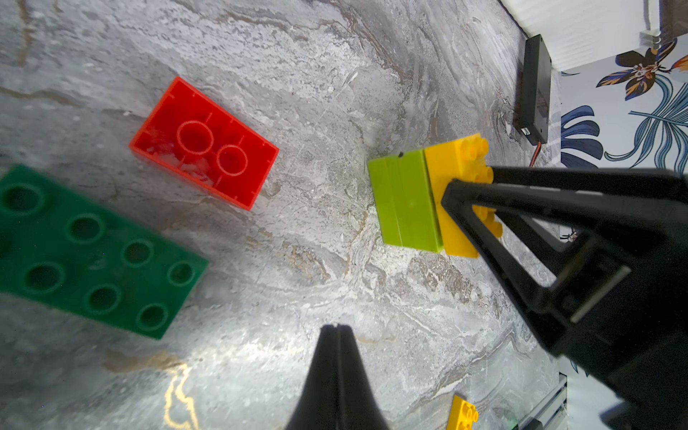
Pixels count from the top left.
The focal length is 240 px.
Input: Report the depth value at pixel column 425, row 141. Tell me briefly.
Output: 22.8 cm.
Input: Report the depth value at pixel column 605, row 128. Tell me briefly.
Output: 52.7 cm.
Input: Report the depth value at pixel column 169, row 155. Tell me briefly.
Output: 9.7 cm.
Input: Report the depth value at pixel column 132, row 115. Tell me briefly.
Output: 10.3 cm.
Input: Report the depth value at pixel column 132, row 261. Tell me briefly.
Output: 8.5 cm.
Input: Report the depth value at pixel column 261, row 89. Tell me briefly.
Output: 13.6 cm.
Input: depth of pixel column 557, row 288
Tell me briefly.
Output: About 10.9 cm.
